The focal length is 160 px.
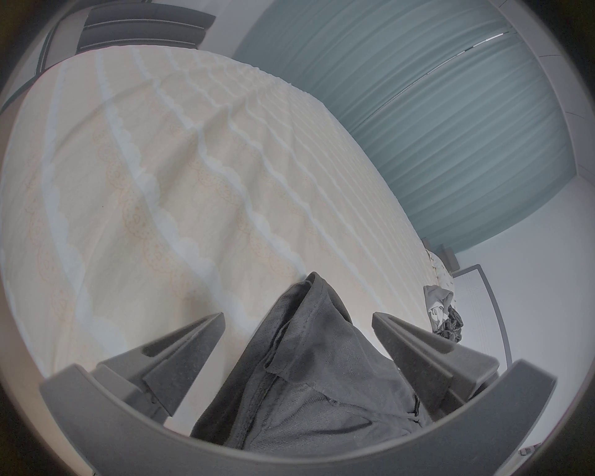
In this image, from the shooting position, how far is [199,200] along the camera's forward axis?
0.401 ft

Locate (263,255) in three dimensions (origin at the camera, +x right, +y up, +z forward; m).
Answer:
(-0.030, -0.016, 0.144)

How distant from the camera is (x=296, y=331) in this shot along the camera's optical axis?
10.3 centimetres

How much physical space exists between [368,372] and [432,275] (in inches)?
46.58

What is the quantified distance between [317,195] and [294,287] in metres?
0.162

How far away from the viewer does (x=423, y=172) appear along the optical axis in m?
1.143

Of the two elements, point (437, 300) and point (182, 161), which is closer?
point (182, 161)

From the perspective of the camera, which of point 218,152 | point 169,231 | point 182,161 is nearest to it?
point 169,231

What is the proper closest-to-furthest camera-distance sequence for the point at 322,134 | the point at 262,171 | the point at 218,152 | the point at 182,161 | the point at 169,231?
the point at 169,231 → the point at 182,161 → the point at 218,152 → the point at 262,171 → the point at 322,134

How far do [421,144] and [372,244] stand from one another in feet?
4.597

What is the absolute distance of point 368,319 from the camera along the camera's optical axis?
0.688ft

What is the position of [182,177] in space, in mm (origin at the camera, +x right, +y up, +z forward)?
(-98, 52, 115)

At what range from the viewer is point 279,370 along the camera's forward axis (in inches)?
3.36

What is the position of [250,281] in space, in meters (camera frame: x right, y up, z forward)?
(-0.037, -0.035, 0.125)

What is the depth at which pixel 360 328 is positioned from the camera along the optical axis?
191mm

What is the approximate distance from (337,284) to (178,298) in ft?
0.558

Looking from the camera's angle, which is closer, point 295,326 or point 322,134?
point 295,326

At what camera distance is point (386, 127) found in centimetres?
109.0

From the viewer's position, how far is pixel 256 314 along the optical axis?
0.114 m

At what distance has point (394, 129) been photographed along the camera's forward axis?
3.513 ft

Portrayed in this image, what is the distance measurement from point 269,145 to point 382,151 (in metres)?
1.431

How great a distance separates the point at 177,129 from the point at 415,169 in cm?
165.7

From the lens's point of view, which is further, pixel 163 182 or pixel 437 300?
pixel 437 300
